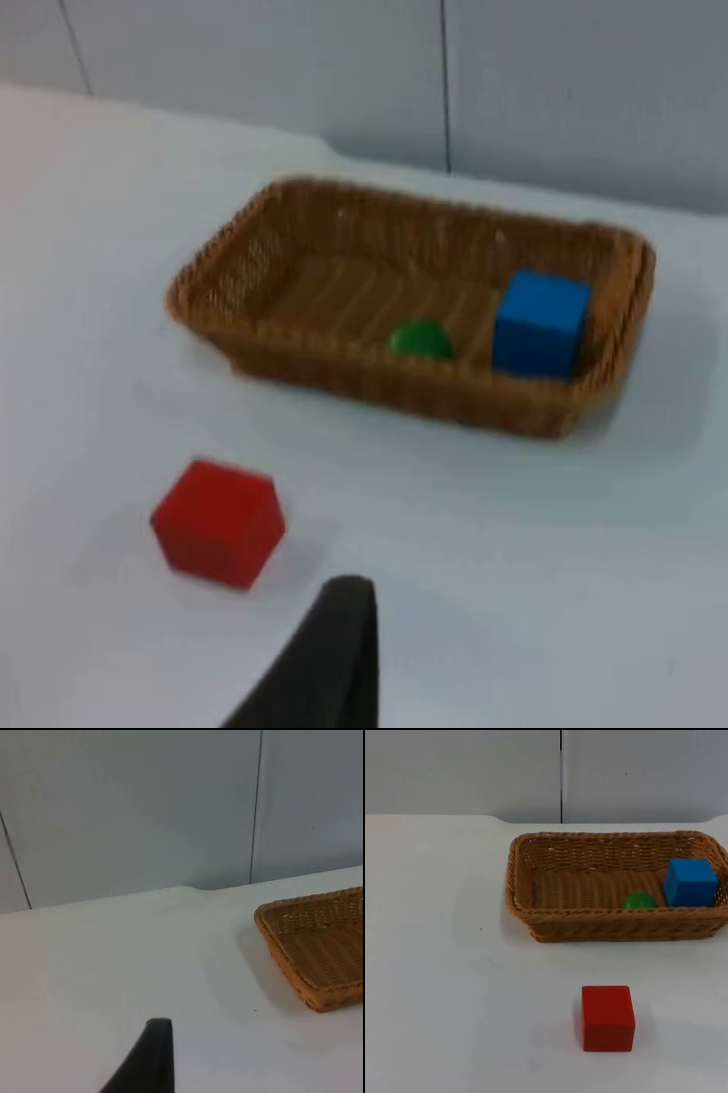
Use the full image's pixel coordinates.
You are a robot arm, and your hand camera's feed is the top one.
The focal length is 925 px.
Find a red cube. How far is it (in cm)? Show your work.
Pixel: (218, 519)
Opposite edges: (159, 504), (279, 541)
Span in pixels = √((279 − 159)² + (541 − 504)²) = 126 px
True span ≈ 6.9 cm
Distance = focal length × true span ÷ span in pixels = 925 × 6.9 ÷ 126 = 50.7 cm
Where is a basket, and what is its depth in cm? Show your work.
Pixel: (387, 376)
Opposite edges: (182, 268), (637, 341)
Span in pixels = √((637 − 182)² + (341 − 268)²) = 461 px
True span ≈ 29.8 cm
Distance = focal length × true span ÷ span in pixels = 925 × 29.8 ÷ 461 = 59.8 cm
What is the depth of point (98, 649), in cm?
47.9
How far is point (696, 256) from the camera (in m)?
0.71
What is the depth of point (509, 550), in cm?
51.1
